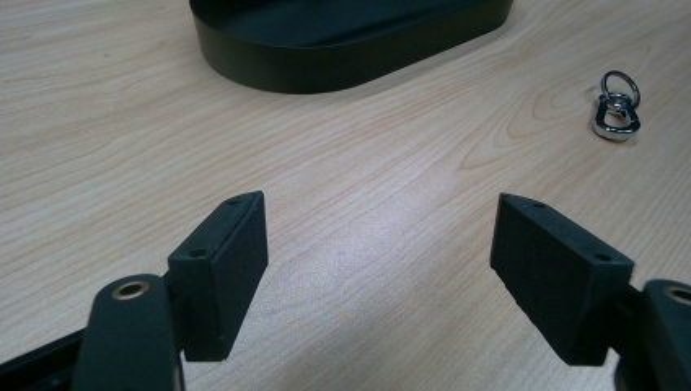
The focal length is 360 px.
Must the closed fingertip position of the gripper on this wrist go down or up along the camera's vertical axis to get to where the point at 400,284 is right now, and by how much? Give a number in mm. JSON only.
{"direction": "down", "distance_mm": 28}

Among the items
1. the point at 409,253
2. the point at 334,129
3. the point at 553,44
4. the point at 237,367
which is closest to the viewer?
the point at 237,367

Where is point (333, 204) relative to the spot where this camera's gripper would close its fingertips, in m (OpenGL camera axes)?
(-0.016, 0.003, -0.056)

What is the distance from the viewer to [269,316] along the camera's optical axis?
0.435 feet

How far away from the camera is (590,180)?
188mm

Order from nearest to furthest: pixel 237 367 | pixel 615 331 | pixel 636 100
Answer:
pixel 615 331 < pixel 237 367 < pixel 636 100

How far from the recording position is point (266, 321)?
5.17 inches

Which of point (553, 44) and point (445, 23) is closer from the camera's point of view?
point (445, 23)

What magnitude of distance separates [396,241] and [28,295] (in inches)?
5.74

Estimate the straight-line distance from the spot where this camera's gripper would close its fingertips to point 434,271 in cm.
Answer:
5.0

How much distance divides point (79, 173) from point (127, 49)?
0.417 ft

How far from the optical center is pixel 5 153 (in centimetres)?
18.1

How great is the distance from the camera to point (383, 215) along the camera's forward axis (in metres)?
0.166

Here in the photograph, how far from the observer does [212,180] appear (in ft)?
0.576

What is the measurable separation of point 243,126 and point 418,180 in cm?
10.4

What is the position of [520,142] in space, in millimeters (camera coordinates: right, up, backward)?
(102, 31, -206)

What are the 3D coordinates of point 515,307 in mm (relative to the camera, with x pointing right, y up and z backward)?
(67, -44, -139)

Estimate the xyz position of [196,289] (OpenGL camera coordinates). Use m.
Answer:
(-0.028, -0.018, -0.067)

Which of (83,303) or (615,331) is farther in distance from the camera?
(83,303)

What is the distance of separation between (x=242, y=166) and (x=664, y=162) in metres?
0.236

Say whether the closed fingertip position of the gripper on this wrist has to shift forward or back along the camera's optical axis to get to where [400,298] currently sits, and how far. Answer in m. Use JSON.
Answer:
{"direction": "forward", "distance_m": 0.026}

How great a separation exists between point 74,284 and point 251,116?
121mm

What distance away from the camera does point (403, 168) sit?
0.187 m

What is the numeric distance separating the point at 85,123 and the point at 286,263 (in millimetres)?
151

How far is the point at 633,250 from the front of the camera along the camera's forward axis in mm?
159

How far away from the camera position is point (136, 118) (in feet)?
0.670
